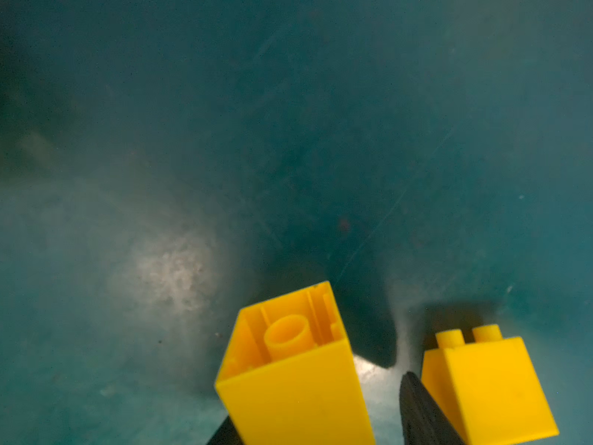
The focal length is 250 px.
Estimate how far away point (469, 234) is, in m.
0.090
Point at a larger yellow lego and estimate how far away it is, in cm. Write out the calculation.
Location: (277, 396)
Edges: (220, 396), (353, 362)
Size in the image = √((353 - 220)² + (396 - 362)²) = 137 px
Physical size ≈ 3.1 cm
Distance from the camera = focal length × physical size / size in the image = 250 × 3.1 / 137 = 5.7 cm
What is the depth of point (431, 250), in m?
0.090
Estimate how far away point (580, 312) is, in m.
0.109
